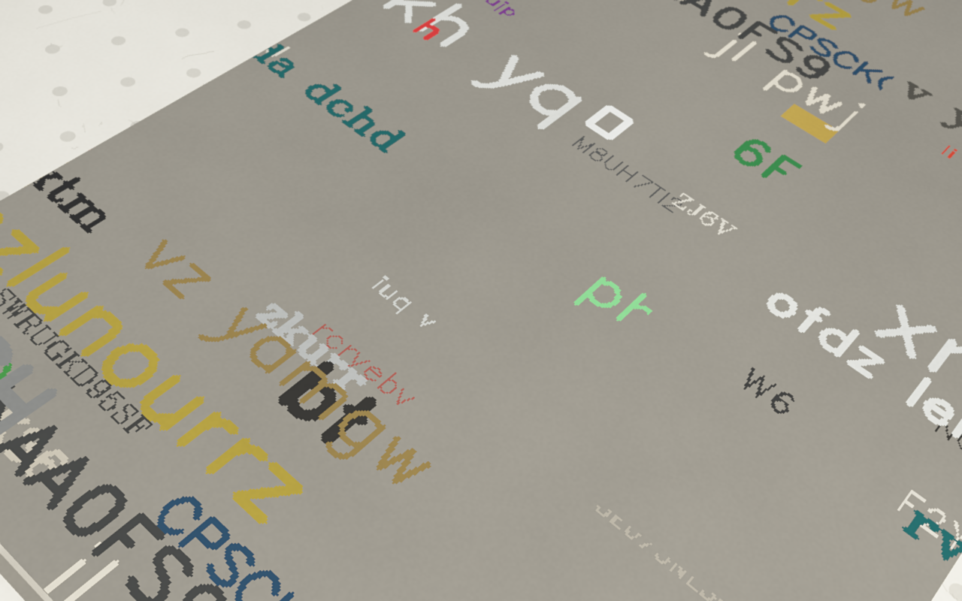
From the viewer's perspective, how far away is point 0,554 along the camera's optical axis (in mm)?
182

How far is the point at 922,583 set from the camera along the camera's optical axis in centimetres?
16.7

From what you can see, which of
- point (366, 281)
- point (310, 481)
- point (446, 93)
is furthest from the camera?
point (446, 93)

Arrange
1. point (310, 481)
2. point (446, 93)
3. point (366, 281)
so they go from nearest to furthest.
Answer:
point (310, 481)
point (366, 281)
point (446, 93)

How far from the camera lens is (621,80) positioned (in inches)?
9.12

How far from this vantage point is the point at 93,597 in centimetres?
15.2

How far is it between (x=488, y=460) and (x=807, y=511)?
5.1cm

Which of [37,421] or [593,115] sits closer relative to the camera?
[37,421]

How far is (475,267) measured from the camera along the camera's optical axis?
0.642 ft

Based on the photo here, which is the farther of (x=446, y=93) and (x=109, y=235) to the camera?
(x=446, y=93)

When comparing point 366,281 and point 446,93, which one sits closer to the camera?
point 366,281

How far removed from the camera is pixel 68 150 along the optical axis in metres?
0.241

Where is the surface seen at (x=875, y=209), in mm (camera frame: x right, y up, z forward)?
(78, 18, 216)

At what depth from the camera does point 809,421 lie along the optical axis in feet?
0.600

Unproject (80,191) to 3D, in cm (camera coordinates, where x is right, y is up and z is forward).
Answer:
(-7.2, 2.0, 19.7)

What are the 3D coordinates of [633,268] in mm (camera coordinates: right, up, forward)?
(28, 6, 200)

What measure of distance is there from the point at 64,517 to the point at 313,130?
0.291 ft

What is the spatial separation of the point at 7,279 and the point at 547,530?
0.323 feet

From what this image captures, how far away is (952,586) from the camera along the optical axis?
0.652 ft

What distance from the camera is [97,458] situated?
0.541 ft

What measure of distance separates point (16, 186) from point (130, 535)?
106 mm

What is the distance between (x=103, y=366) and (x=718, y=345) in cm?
10.3

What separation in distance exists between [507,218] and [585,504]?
2.33 inches
